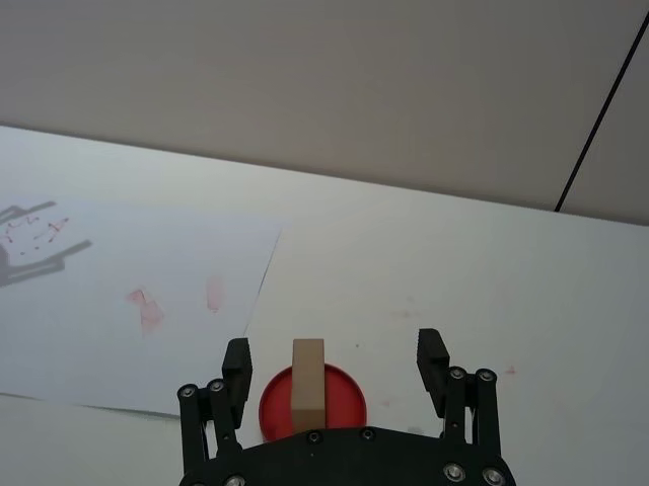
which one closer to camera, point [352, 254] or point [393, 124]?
Point [352, 254].
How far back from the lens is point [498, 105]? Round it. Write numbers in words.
Thirty-nine centimetres.
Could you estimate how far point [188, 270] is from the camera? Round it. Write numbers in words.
Thirty-three centimetres.
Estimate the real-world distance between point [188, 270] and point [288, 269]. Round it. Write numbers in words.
Eight centimetres.
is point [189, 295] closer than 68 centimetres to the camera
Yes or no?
Yes.
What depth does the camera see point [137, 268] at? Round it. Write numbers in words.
Thirty-three centimetres.
